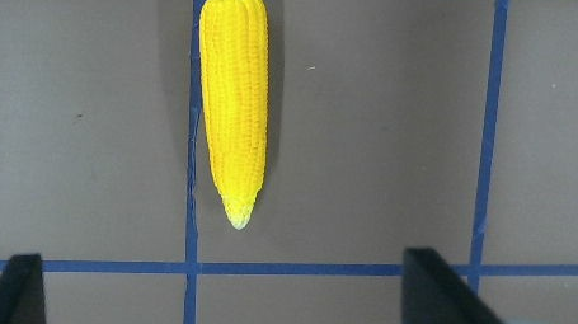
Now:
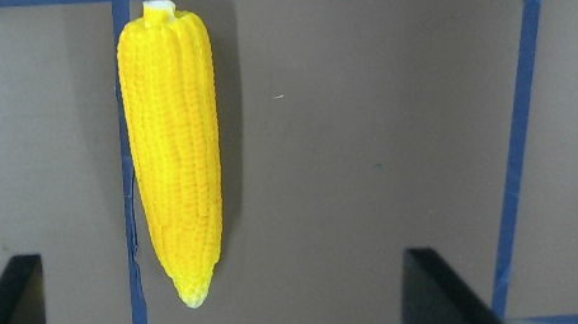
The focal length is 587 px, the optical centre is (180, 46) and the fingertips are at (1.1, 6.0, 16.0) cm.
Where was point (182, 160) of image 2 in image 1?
[243, 100]
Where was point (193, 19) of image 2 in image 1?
out of view
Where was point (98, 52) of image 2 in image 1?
[179, 24]
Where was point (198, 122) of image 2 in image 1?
[256, 72]
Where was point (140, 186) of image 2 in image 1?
[207, 122]
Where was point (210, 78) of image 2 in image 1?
[266, 41]
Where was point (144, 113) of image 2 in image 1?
[217, 62]
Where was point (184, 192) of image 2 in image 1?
[242, 125]
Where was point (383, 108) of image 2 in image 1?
[389, 82]
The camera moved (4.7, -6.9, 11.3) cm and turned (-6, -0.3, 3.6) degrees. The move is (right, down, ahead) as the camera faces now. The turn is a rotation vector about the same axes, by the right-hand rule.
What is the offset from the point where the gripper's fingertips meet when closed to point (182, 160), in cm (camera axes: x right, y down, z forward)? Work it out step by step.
Same point in image 1: (243, 100)
Lens distortion: small
With the camera's turn undone = (243, 100) rotated by (6, 0.3, -3.6) degrees = (247, 34)
Parallax in y = 34 - 160 = -126 px
Pixels from centre = 34 - 46 = -12 px
Depth = (focal length * move down - pixels from centre * move ahead) / parallax = (587 * (-6.9) - (-12) * 11.3) / (-126) = (-4050.3 - (-135.6)) / (-126) = -3914.7 / (-126) = 31.1 cm
Right of the camera = (x - centre x) * depth / focal length = (182 - 180) * 31.1 / 587 = 0.1 cm
Down from the camera = (y - centre y) * depth / focal length = (160 - 46) * 31.1 / 587 = 6.0 cm
Offset = (right, down, depth) - fingertips = (0.1, 6.0, 31.1) - (1.1, 6.0, 16.0) = (-1.0, 0.0, 15.1) cm
Would the fingertips close on that exact spot? no
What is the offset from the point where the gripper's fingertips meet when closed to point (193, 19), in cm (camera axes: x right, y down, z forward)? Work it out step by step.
Same point in image 1: out of view, so can't triangulate
Depth by eye: about 30.5 cm
Right of the camera = (x - centre x) * depth / focal length = (193 - 180) * 30.5 / 587 = 0.7 cm
Down from the camera = (y - centre y) * depth / focal length = (19 - 46) * 30.5 / 587 = -1.4 cm
Offset = (right, down, depth) - fingertips = (0.7, -1.4, 30.5) - (1.1, 6.0, 16.0) = (-0.4, -7.4, 14.5) cm
Would the fingertips close on that exact spot? no
